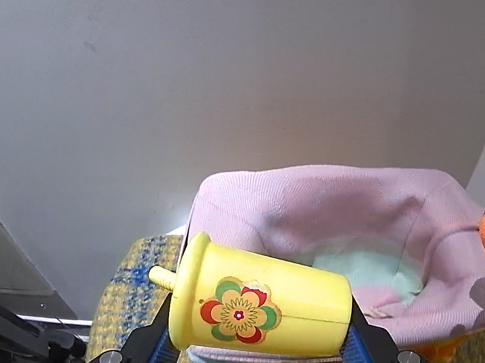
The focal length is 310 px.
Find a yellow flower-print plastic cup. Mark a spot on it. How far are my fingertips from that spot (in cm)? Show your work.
Where the fingertips would meet: at (256, 301), depth ≈ 13.1 cm
Yellow flower-print plastic cup: at (232, 298), depth ≈ 8.7 cm
Forward = object depth − fingertip depth = 8.7 − 13.1 = -4.4 cm
Right of the fingertips ≈ -0.7 cm
Down from the fingertips ≈ -1.2 cm
Distance = √(forward² + right² + down²) = √((-4.4)² + (-0.7)² + (-1.2)²) = 4.6 cm
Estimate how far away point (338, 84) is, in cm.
35.5
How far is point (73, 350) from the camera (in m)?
0.72
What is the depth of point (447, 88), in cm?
35.1
